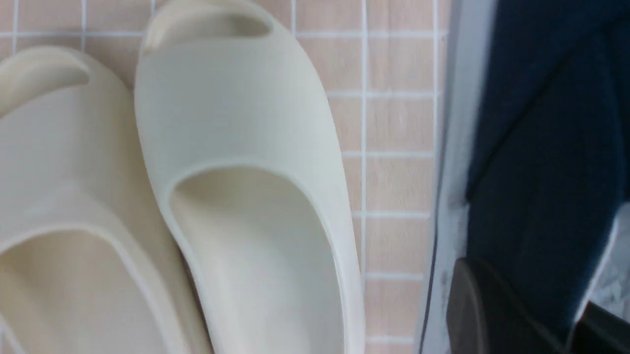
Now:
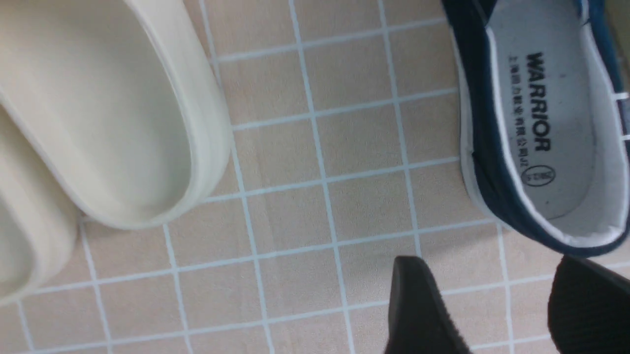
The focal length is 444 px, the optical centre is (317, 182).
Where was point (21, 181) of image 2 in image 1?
out of view
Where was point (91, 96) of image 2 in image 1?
[263, 295]
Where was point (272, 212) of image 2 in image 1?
out of view
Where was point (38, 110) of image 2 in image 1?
[225, 305]
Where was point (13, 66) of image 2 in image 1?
[215, 267]
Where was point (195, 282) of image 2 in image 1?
out of view
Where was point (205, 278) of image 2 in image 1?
out of view
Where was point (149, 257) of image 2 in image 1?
out of view
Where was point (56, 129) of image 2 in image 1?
[233, 321]
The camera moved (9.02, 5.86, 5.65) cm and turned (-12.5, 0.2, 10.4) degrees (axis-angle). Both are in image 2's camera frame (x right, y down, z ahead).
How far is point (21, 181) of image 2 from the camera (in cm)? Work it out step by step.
Same point in image 1: out of view, so can't triangulate
Depth by eye: about 22.5 cm
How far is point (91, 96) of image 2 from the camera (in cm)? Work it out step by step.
Same point in image 1: (263, 295)
Lens distortion: small
Without the rotation = (263, 295) rotated by (12.5, -0.2, -10.4) degrees = (275, 204)
Shift in x = 275 - 91 = 184 px
Pixels from centre = 275 - 317 = -42 px
Depth = (focal length * move right - pixels from centre * move ahead) / shift = (444 * 9.02 - (-42) * 5.65) / 184 = (4004.88 - (-237.3)) / 184 = 4242.18 / 184 = 23.1 cm
